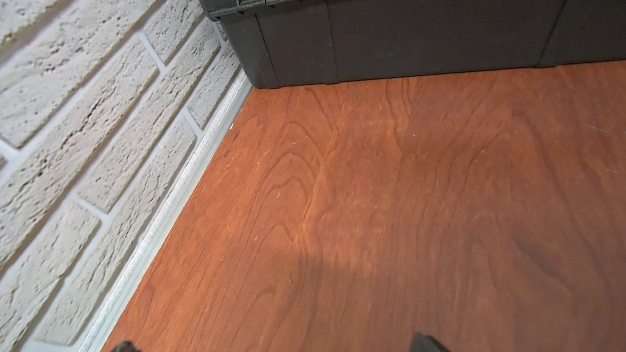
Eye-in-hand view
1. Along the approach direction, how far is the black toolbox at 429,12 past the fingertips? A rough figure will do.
around 20 centimetres
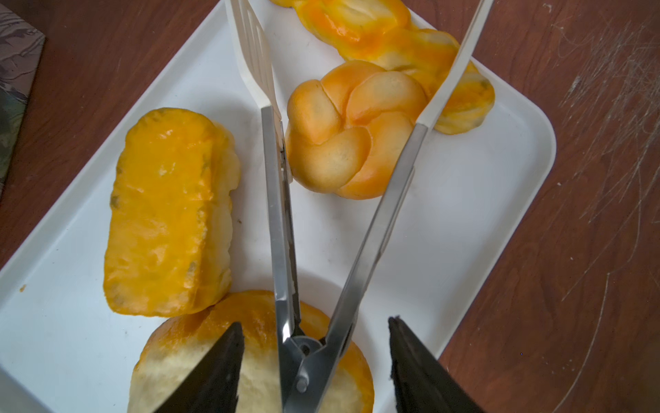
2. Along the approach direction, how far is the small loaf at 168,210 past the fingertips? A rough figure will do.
around 4 centimetres
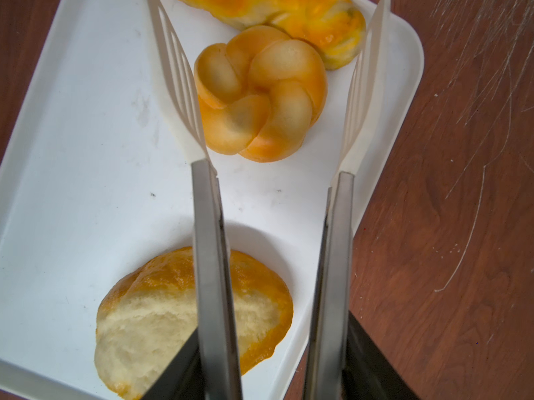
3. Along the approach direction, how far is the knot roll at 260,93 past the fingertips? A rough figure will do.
around 10 centimetres
